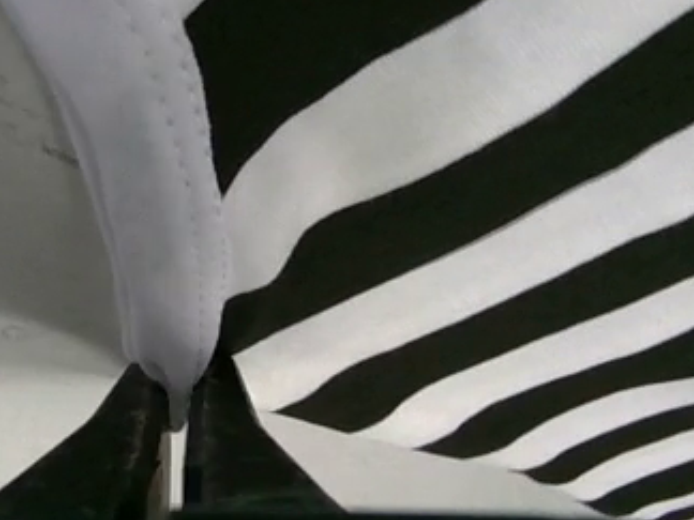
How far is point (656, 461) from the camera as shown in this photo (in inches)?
9.09

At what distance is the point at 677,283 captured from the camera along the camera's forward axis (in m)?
0.15

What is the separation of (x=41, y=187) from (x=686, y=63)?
0.08 meters

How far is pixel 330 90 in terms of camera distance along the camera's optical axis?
0.10 meters

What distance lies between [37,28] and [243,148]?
29 mm

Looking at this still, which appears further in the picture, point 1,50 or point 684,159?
point 684,159

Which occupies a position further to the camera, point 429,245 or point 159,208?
point 429,245

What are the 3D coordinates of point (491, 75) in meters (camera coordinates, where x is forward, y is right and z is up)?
(0.099, 0.016, 0.021)

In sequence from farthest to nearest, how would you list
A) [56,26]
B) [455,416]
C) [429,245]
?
[455,416]
[429,245]
[56,26]

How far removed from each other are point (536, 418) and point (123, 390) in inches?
4.07

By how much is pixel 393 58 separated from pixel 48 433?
112 mm

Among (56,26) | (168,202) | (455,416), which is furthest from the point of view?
(455,416)

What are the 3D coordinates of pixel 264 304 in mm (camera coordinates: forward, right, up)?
(131, -13, -7)

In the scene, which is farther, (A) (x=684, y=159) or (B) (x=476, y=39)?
(A) (x=684, y=159)

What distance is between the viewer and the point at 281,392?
0.16 m

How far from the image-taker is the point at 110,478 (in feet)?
0.29

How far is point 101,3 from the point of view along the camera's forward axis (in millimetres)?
78

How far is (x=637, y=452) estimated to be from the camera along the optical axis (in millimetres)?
222

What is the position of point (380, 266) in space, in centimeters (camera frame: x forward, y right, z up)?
(12.8, 0.5, -0.1)

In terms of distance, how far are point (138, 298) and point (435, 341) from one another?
0.06 metres

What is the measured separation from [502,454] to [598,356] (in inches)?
1.98

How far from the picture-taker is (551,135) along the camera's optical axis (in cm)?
11.0

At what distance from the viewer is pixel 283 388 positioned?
0.16m
